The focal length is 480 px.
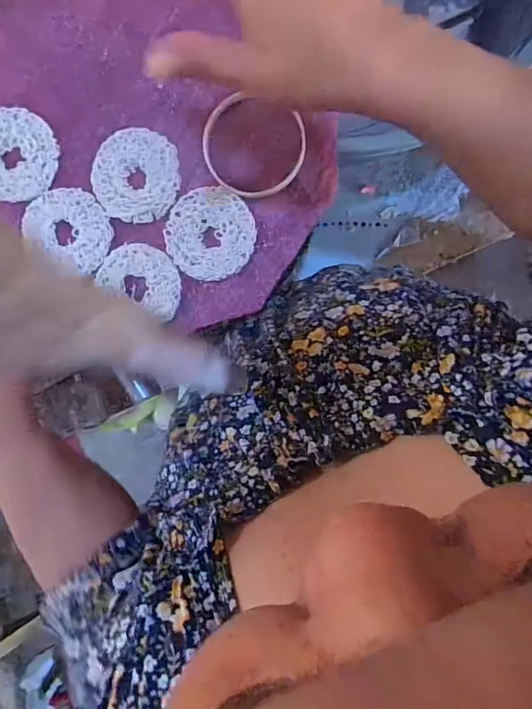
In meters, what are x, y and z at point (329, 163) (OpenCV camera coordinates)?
(0.054, -0.163, 0.408)

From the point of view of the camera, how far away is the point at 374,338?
0.314 m

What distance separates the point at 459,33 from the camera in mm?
573

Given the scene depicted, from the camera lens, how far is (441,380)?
0.261 meters

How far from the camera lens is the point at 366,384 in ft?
0.964

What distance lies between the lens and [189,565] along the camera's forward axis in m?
0.267

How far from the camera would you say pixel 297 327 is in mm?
366

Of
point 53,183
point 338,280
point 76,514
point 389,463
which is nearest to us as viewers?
point 389,463

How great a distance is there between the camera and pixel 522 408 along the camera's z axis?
0.747 ft

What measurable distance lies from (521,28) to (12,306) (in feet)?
1.773

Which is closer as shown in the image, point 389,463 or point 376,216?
point 389,463

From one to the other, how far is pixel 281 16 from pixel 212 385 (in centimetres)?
19.4

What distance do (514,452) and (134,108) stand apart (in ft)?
1.361

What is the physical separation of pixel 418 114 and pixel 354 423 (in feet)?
0.577

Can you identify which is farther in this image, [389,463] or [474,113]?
[474,113]

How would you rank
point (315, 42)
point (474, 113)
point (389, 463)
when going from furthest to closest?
1. point (474, 113)
2. point (389, 463)
3. point (315, 42)

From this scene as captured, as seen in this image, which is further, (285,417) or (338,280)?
(338,280)

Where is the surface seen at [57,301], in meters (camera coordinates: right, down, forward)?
(-0.096, -0.025, 0.222)

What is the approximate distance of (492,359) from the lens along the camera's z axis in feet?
0.823

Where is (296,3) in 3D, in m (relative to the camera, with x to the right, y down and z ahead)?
(0.013, -0.155, 0.212)

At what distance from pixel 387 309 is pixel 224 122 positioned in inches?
8.95

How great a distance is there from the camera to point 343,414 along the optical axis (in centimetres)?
28.5

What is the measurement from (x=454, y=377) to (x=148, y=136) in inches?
13.38
